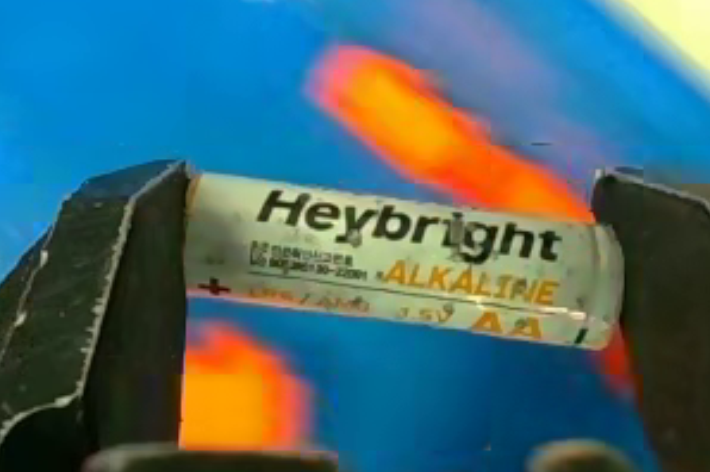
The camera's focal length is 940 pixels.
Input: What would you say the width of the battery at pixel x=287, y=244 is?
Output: 1.3 cm
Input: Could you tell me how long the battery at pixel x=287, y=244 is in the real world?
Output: 4.6 cm
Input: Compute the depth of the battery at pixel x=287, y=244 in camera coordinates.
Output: 10.1 cm
